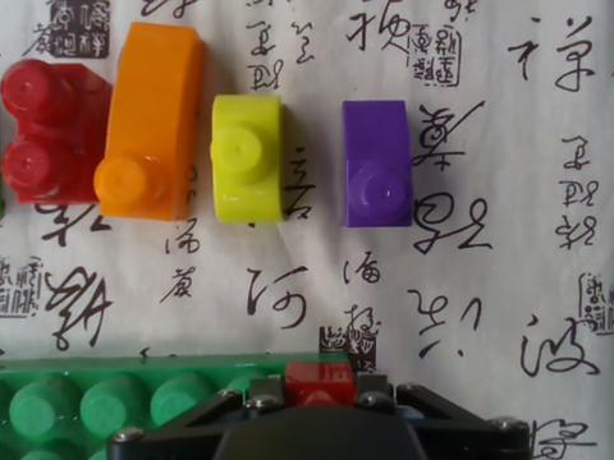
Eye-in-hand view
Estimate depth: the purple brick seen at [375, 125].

273 mm.

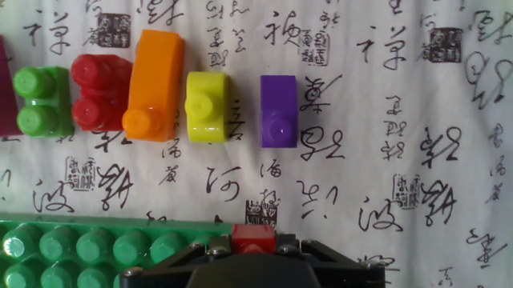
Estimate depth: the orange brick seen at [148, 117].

277 mm.

